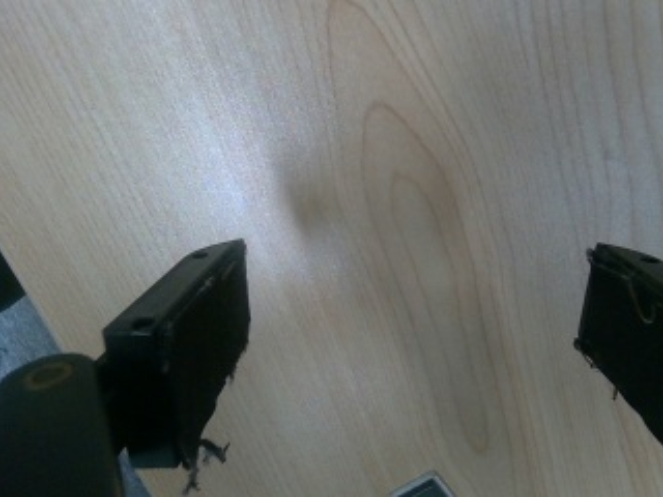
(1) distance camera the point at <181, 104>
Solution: 13.3 cm.
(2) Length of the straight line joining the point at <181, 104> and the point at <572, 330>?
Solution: 14.2 cm.
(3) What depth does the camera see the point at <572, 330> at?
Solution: 14.4 cm.
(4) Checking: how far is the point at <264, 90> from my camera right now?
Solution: 13.0 cm.
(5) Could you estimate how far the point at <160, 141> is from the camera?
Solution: 13.6 cm.
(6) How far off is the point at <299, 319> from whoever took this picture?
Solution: 14.9 cm.
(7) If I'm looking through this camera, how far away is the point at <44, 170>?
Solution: 14.1 cm.
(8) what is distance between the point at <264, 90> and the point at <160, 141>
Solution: 3.4 cm.
